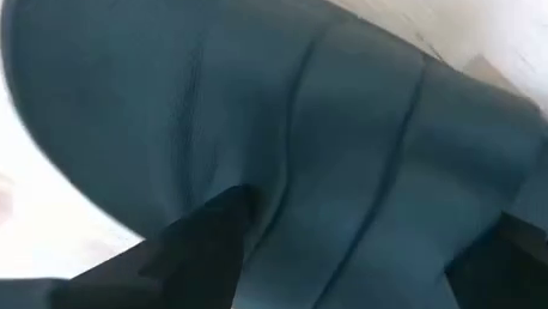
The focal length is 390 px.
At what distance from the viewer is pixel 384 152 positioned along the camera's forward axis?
3.60 inches

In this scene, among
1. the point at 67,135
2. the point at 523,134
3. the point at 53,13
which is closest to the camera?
the point at 523,134

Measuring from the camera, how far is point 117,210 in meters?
0.14

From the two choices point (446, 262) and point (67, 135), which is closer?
point (446, 262)

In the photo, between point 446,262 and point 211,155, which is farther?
point 211,155

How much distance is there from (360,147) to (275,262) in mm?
41

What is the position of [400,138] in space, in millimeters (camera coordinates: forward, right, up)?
(90, 30, 4)

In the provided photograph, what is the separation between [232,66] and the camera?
4.08 inches

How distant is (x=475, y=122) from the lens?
84 mm

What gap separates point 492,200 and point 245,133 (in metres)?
0.06

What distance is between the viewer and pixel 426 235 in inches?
3.59

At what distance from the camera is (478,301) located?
0.262ft

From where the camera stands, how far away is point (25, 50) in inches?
4.64

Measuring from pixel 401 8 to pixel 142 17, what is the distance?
7.2 centimetres

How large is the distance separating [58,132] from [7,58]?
2.6 cm

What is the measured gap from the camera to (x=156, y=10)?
0.343 ft

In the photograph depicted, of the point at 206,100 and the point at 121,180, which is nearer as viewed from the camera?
the point at 206,100

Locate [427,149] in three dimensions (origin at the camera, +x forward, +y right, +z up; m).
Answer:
(0.087, 0.036, 0.001)

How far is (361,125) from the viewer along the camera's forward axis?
93mm

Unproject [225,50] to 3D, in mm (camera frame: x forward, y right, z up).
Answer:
(103, -13, 28)

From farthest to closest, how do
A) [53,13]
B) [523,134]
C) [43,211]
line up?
[43,211], [53,13], [523,134]

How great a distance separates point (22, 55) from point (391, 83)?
108 millimetres
